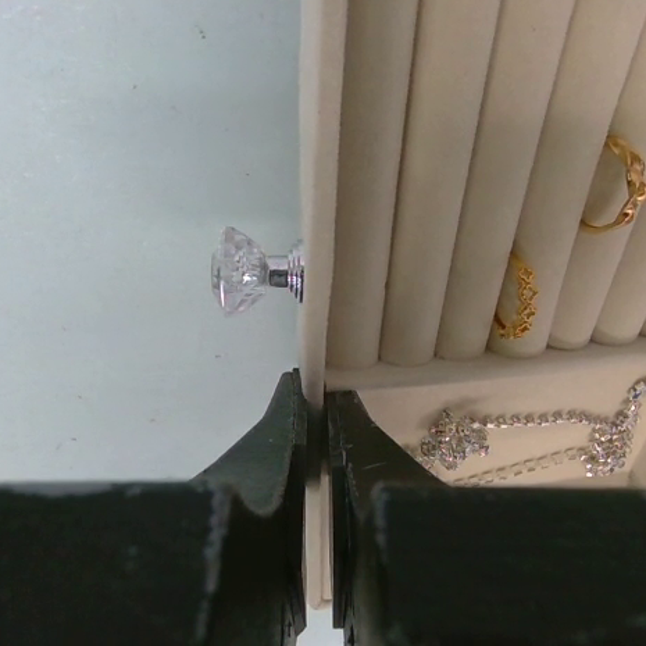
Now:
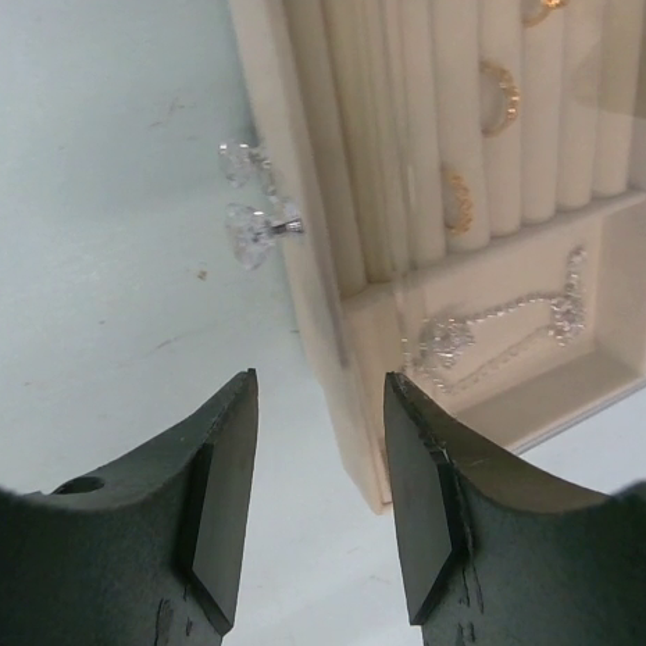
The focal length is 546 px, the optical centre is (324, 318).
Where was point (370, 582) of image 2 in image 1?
hidden
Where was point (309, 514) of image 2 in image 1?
hidden
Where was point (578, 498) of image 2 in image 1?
on the gripper
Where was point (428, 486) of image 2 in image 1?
on the gripper
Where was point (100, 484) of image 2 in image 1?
on the gripper
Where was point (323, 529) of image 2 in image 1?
hidden
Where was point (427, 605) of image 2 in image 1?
on the gripper
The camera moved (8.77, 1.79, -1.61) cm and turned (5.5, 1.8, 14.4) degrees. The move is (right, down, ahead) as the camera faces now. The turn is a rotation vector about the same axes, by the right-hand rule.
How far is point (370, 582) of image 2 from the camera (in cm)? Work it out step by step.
Same point in image 1: hidden, so can't triangulate
Depth by eye ≈ 39.1 cm
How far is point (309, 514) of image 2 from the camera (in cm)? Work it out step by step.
Same point in image 1: hidden, so can't triangulate
Depth by eye ≈ 33.4 cm
